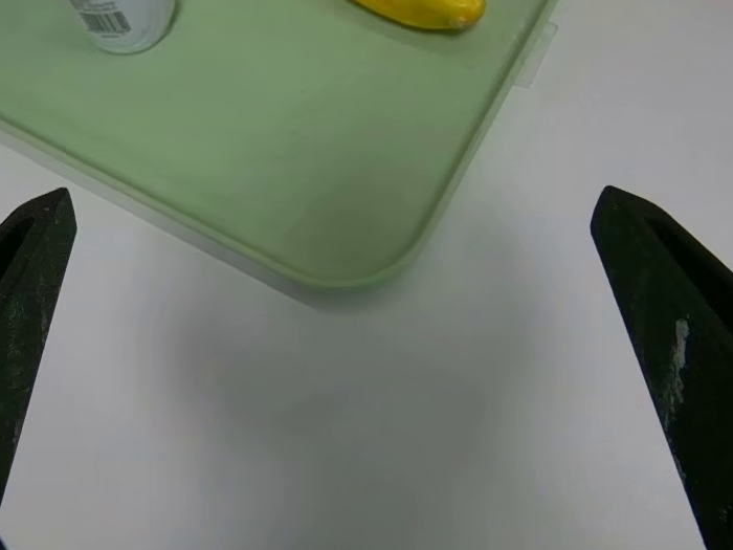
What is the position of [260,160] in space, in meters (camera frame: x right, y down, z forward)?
(-0.041, -0.044, 0.257)

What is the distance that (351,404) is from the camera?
22.9 centimetres

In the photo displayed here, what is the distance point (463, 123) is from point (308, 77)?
0.06m

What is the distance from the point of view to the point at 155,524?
0.22 meters

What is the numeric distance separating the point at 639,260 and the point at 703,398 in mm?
24

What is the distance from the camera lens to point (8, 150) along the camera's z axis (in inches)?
10.58

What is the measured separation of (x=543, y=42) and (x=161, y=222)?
0.534 ft

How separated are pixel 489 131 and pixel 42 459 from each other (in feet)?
0.66

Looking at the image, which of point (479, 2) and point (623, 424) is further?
point (479, 2)

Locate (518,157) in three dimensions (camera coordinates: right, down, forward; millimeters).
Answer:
(54, -43, 253)

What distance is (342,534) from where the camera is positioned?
216 mm

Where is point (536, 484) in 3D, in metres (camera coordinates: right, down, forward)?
(0.050, 0.063, 0.219)

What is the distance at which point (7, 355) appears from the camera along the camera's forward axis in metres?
0.08

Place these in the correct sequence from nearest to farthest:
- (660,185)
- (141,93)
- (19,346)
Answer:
(19,346)
(660,185)
(141,93)

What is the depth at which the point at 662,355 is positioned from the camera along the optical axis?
3.92 inches

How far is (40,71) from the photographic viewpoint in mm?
277

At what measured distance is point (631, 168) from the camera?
0.25 m

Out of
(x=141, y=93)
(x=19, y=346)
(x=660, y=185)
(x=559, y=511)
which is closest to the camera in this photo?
(x=19, y=346)

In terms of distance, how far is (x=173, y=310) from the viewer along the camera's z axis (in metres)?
0.24

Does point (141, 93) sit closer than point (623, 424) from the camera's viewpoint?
No

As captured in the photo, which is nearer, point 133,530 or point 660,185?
point 133,530

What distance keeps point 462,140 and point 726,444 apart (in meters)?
0.18

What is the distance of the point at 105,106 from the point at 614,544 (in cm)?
24.0
